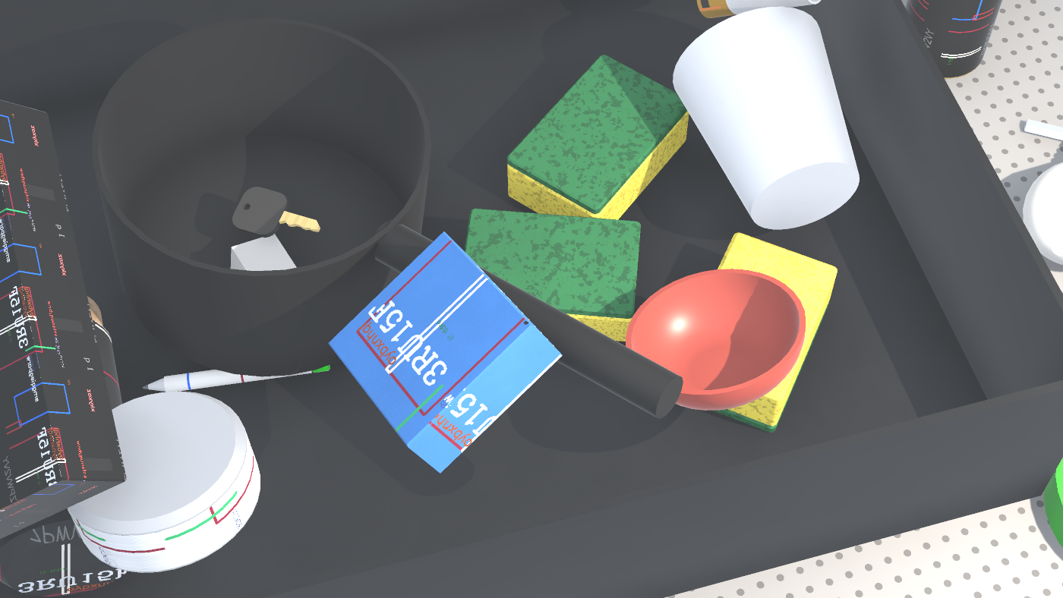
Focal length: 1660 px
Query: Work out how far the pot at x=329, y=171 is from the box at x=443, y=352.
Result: 237 millimeters
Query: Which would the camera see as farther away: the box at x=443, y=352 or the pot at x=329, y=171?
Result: the pot
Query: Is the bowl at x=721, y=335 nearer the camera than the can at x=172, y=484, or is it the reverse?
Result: the can
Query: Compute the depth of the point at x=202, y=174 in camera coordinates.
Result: 940 millimeters
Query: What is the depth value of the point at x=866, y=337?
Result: 899 millimeters
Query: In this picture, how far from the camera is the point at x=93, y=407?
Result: 715 millimeters
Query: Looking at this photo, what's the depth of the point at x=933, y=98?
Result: 855 millimeters
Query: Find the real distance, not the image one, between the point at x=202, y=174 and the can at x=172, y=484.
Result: 262 millimeters
